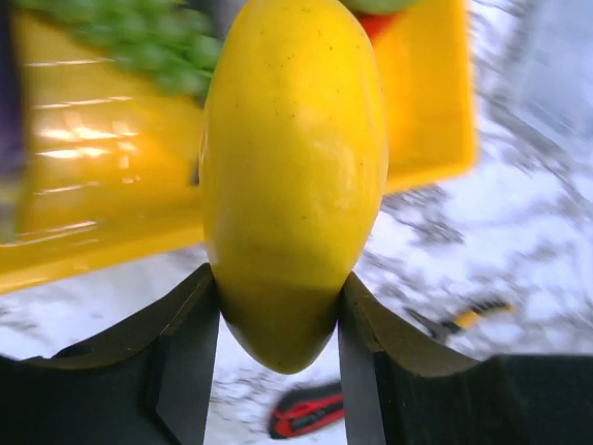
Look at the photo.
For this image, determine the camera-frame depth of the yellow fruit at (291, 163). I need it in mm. 93 millimetres
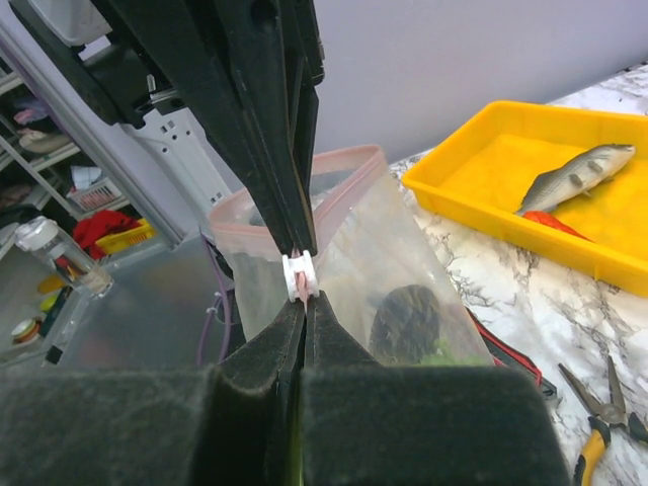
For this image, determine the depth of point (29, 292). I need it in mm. 2533 millimetres
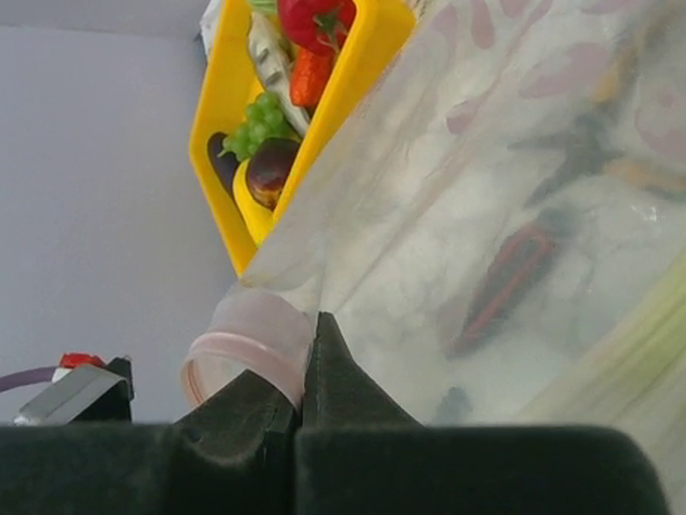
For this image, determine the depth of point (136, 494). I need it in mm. 33 millimetres
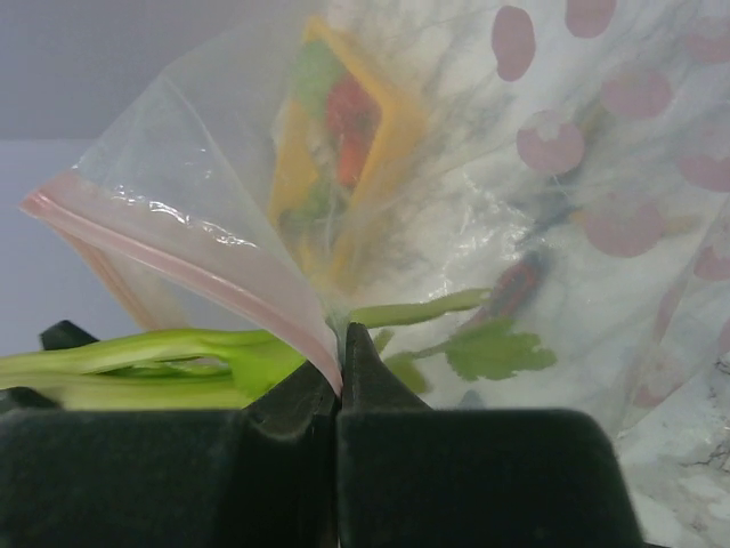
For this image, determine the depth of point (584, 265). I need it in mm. 356 millimetres
